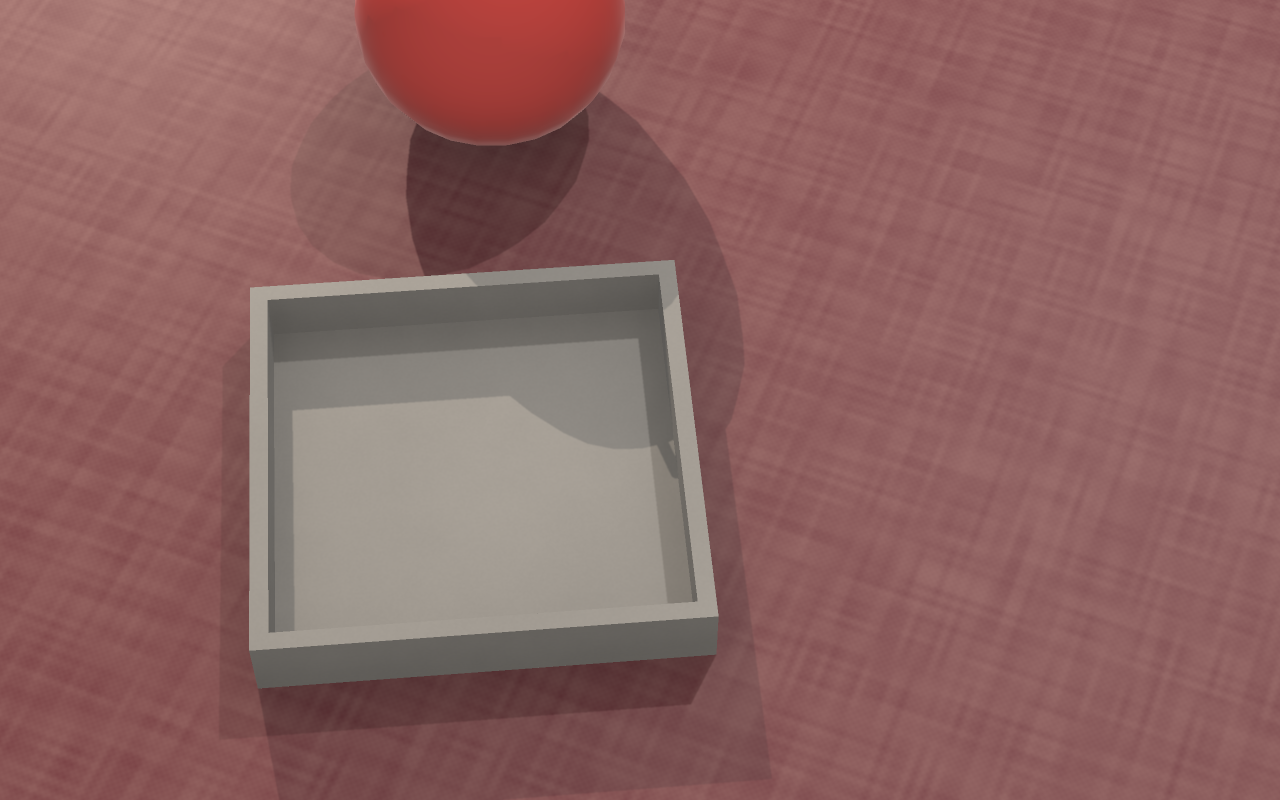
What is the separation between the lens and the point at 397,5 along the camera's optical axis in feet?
2.02

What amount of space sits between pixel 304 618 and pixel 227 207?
0.416ft

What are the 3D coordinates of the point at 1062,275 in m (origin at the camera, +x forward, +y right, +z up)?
(0.634, 0.105, 0.031)

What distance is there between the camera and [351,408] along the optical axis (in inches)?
23.83

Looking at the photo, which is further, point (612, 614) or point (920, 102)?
point (920, 102)

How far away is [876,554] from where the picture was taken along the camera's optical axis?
58.6cm

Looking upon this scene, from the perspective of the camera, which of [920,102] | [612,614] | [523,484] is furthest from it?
[920,102]

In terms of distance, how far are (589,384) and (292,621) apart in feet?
0.31

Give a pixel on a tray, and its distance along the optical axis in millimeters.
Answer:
[474, 476], 594 millimeters

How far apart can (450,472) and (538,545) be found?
1.15 inches

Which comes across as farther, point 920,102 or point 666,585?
point 920,102

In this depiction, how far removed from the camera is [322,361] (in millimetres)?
614

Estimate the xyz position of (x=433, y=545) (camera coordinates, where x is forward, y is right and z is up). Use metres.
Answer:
(0.583, -0.047, -0.033)

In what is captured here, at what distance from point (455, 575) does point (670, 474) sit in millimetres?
56

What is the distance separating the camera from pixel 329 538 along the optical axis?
584 millimetres

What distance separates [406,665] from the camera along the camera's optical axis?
0.56 m

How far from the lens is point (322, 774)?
551 millimetres

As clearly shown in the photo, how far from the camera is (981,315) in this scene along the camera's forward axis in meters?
0.63
